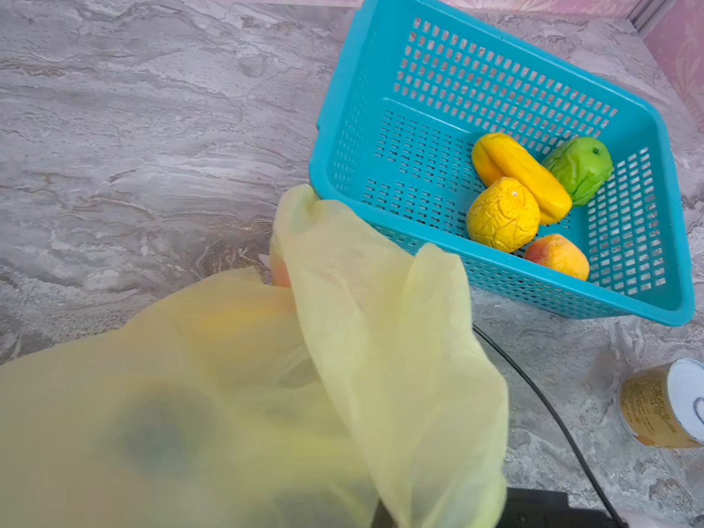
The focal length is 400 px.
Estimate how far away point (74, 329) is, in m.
0.300
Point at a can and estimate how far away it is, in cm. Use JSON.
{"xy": [673, 398], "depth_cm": 37.0}
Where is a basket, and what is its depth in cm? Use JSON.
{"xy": [436, 80], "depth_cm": 45.9}
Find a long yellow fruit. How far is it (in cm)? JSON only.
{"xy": [499, 156], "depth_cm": 44.4}
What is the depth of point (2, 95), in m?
0.347
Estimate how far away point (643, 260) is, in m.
0.410
